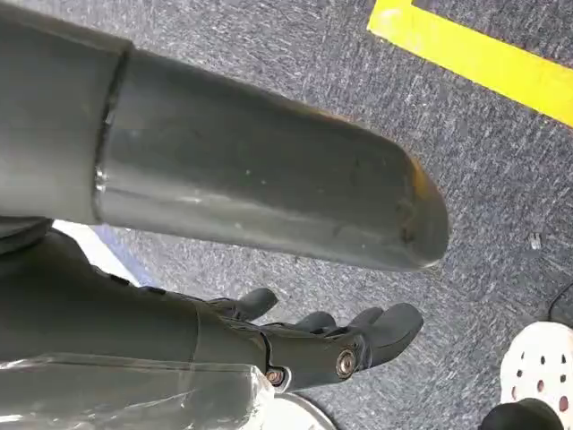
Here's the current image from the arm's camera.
[request] Range to the carpet @ <519, 179>? Report lengths in metres.
[reply] Roughly 0.533 m
[request] How far away does point <428, 292> sit from the point where this was shot? Report lengths in metres.
[reply] Roughly 0.693 m
[request] What is the direct line distance between point <193, 49> and the carpet @ <519, 179>? Report lengths in metres.
[reply] Roughly 0.735 m
